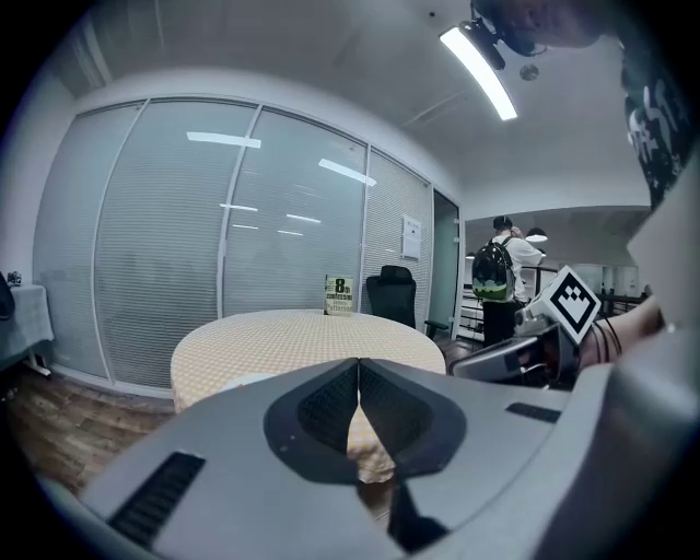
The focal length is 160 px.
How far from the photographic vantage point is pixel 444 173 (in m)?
2.216

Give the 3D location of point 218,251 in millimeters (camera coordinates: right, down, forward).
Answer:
(-873, -182, 892)

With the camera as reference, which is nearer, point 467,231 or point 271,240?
point 271,240

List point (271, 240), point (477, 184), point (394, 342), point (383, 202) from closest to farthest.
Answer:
1. point (394, 342)
2. point (271, 240)
3. point (383, 202)
4. point (477, 184)

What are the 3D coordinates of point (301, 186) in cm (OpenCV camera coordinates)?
(-39.6, -71.7, 114.9)

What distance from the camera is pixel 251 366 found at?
36.4 centimetres

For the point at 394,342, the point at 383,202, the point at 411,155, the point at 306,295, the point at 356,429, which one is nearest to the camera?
the point at 356,429

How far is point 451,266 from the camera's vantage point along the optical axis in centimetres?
259.5

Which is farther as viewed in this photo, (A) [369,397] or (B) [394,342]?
(B) [394,342]

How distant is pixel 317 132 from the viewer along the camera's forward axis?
116.9cm

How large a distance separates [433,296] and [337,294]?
2.251 m

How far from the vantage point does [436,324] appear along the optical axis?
1.288m

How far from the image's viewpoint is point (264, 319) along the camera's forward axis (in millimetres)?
779

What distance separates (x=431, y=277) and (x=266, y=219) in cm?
197.2

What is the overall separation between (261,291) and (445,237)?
2859 mm

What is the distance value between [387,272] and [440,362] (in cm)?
104.5

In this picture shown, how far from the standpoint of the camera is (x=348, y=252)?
1396 mm

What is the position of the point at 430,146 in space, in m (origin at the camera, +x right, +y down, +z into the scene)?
(1.217, -2.087, 2.028)

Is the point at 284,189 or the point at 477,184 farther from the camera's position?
the point at 477,184

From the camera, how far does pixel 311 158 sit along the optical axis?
1165mm

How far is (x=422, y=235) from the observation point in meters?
1.936

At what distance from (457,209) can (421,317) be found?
2.066m

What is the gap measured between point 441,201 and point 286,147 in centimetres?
236.5
